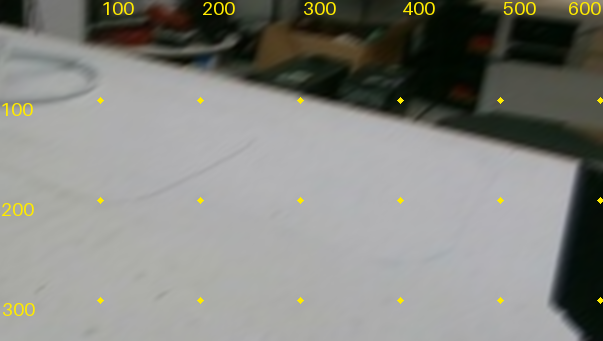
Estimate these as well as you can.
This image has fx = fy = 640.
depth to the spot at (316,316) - 231 mm
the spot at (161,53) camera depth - 2880 mm
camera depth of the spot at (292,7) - 3433 mm
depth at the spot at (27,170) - 310 mm
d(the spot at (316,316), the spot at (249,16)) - 3412 mm
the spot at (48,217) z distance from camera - 268 mm
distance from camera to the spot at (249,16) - 3507 mm
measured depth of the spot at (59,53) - 540 mm
